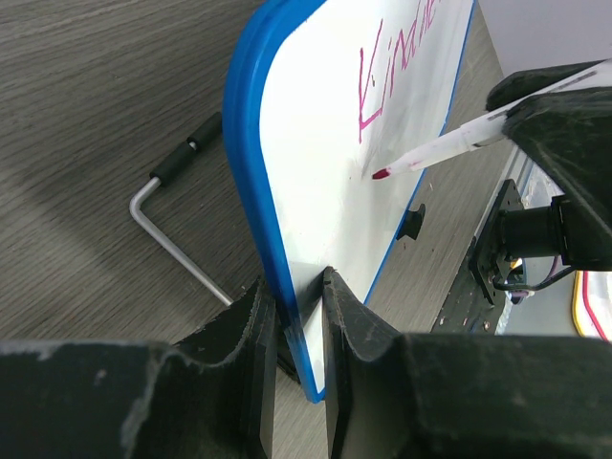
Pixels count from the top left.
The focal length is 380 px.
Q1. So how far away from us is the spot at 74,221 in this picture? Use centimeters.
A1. 16.2 cm

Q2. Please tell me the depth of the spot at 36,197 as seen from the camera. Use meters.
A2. 0.154 m

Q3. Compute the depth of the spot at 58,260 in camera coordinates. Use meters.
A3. 0.157 m

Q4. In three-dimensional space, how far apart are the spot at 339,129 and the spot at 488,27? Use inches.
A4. 24.5 in

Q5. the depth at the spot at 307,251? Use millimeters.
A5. 119 mm

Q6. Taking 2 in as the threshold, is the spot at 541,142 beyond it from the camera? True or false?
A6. True

